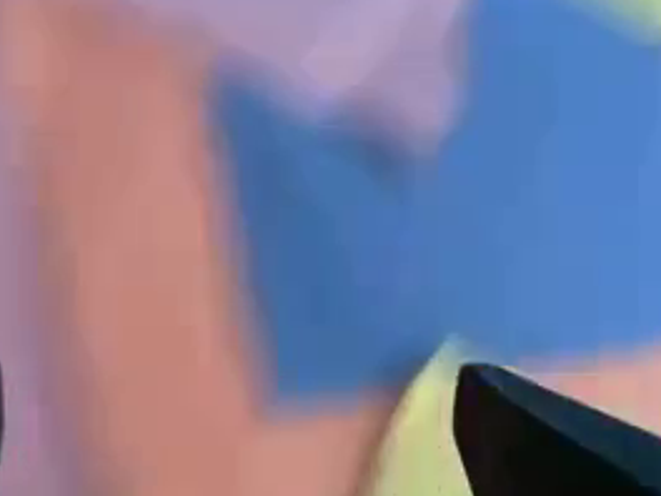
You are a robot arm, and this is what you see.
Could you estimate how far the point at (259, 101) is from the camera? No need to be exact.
around 25 cm
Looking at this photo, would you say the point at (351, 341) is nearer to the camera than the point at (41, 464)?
nope
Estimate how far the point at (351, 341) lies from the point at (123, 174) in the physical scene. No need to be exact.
around 8 cm
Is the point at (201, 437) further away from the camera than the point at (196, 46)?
nope
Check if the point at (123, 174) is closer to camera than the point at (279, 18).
yep
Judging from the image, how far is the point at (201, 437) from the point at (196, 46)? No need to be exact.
around 12 cm
